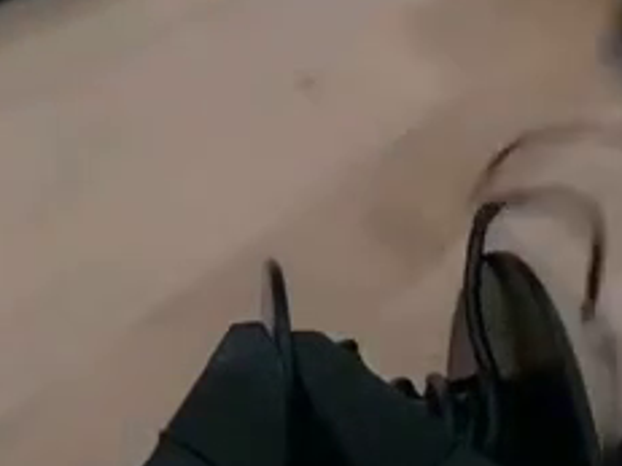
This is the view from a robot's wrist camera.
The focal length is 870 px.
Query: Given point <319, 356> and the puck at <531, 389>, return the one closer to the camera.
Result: Point <319, 356>.
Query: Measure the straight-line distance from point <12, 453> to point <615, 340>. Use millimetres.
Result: 194 millimetres.
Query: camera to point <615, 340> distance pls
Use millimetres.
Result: 297 millimetres.
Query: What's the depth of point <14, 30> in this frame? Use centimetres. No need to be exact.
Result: 29 centimetres.
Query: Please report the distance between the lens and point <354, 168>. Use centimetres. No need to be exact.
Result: 31 centimetres.
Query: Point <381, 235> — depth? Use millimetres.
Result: 291 millimetres.
